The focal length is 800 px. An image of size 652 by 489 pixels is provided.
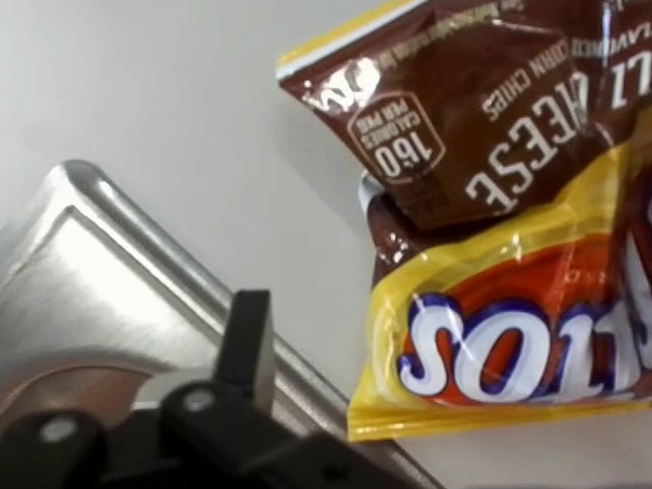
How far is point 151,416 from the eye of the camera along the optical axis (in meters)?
0.118

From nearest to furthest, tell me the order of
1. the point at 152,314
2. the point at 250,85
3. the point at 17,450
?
the point at 17,450 → the point at 250,85 → the point at 152,314

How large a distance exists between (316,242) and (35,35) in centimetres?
9.0

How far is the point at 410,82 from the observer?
0.160 meters

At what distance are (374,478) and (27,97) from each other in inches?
6.33

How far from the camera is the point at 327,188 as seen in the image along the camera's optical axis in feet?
0.684

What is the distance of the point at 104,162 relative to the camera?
0.215 metres

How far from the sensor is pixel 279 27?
0.640 ft

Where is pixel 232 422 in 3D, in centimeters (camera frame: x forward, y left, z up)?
(11.1, 1.3, -2.5)

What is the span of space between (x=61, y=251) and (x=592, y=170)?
0.480 ft

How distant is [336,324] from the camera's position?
223 millimetres

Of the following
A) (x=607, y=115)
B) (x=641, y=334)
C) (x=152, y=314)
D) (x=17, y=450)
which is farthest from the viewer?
(x=152, y=314)

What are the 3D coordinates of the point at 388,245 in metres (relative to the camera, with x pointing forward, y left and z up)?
(0.186, -0.015, 0.000)

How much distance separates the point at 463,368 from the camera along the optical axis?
0.586ft

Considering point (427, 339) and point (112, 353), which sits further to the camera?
point (112, 353)

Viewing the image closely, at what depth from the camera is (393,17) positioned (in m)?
0.160

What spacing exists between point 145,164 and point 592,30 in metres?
0.122

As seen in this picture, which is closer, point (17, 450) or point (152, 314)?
point (17, 450)

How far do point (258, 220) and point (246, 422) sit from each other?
0.109m

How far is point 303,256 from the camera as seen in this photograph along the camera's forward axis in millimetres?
217

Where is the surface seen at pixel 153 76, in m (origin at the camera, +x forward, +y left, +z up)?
(0.204, 0.044, 0.043)

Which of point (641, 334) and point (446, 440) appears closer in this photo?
point (641, 334)

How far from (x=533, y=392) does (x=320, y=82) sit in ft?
0.266
